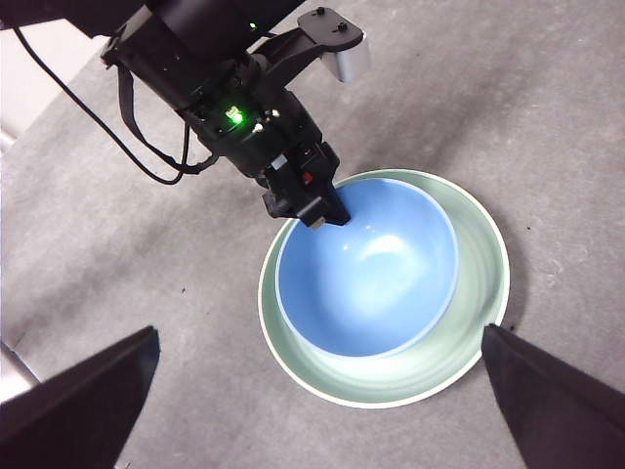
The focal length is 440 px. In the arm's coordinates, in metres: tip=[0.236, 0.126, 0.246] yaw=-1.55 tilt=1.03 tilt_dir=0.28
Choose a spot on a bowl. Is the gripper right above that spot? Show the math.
Bowl: at (366, 269)
Going straight down, the gripper lands at: (449, 457)
Error right in the picture ≈ -0.045 m
Error up in the picture ≈ 0.144 m
Picture right, in the arm's axes = (cos(yaw), sin(yaw)) = (cos(-1.55), sin(-1.55)) = (0.021, -1.000)
Picture up, in the arm's axes = (-sin(yaw), cos(yaw)) = (1.000, 0.021)
Move = error right × picture right + error up × picture up = -0.045 × (0.021, -1.000) + 0.144 × (1.000, 0.021) = (0.143, 0.048) m
Target = tip + move = (0.236, 0.126) + (0.143, 0.048) = (0.379, 0.174) m
Distance to move = √(0.143² + 0.048²) = 0.151 m
Lined up (within 0.02 m)? 0.151 ≥ 0.02, so no
